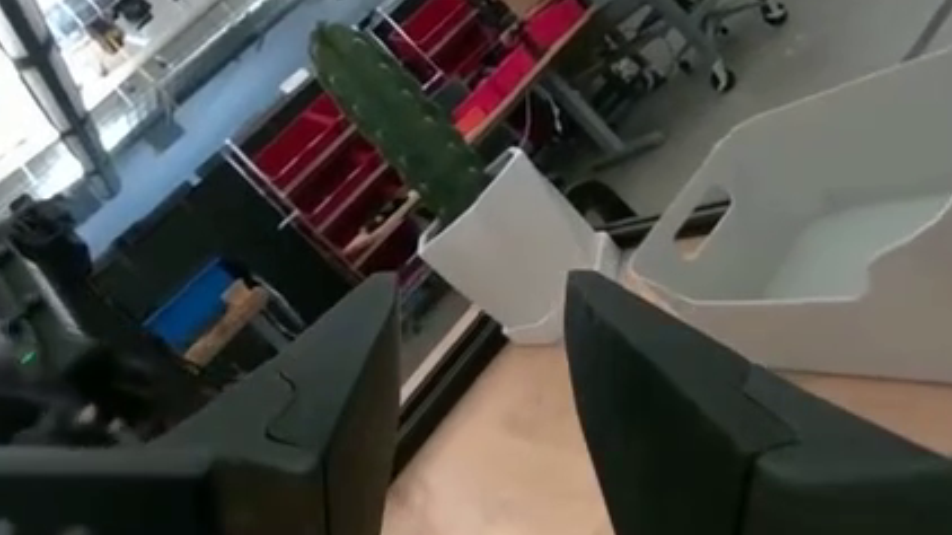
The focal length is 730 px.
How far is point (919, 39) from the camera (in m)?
2.48
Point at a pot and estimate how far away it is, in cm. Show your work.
Pixel: (508, 253)
Edges: (475, 305), (570, 206)
Size in the image = √((570 − 475)² + (305 − 206)²) = 137 px
Physical size ≈ 11.9 cm
Depth = focal length × physical size ÷ size in the image = 730 × 11.9 ÷ 137 = 63.4 cm
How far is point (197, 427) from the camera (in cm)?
6.3
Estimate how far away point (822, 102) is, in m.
0.41
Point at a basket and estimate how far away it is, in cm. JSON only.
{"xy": [905, 253], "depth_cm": 25.7}
